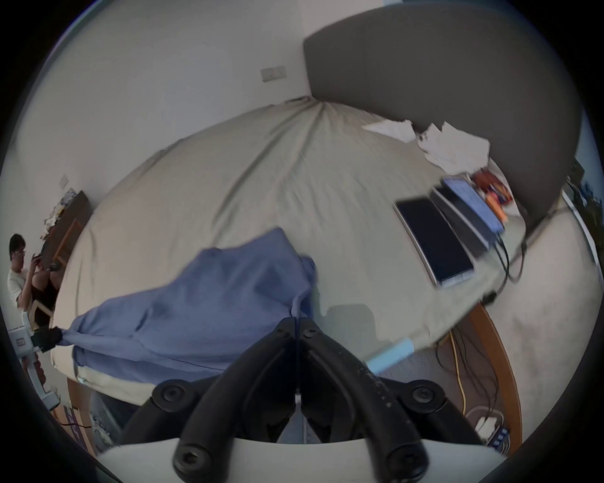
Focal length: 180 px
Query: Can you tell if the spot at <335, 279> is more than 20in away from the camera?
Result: No
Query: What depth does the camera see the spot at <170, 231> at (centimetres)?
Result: Depth: 32.1cm.
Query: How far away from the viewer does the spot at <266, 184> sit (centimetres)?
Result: Its depth is about 35.4cm.
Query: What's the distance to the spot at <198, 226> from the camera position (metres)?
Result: 0.312m from the camera.
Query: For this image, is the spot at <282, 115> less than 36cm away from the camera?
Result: No
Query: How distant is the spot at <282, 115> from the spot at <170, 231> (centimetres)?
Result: Approximately 75.6cm.
